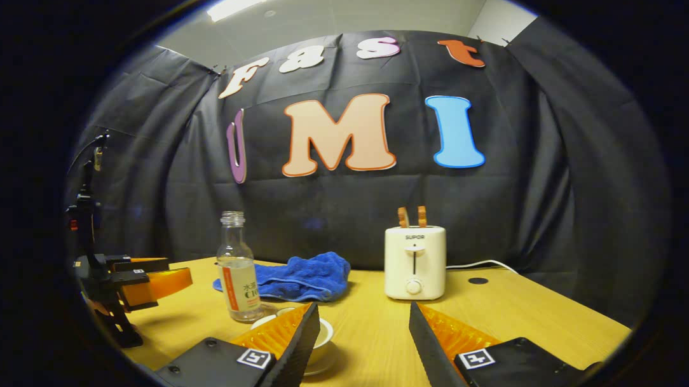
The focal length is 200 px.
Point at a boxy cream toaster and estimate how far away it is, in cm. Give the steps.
Pixel: (415, 243)
Opposite edges: (384, 262), (445, 262)
Size in pixels = 445 - 384 = 61 px
Actual size ≈ 12.8 cm
Distance from the camera = focal length · actual size / size in pixels = 200 · 12.8 / 61 = 42.0 cm
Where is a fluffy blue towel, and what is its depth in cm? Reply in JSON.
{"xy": [305, 280], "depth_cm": 41.0}
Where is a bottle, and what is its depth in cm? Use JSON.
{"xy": [234, 255], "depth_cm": 26.3}
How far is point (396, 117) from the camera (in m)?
0.625
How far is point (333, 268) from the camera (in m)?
0.472
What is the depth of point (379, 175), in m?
0.646
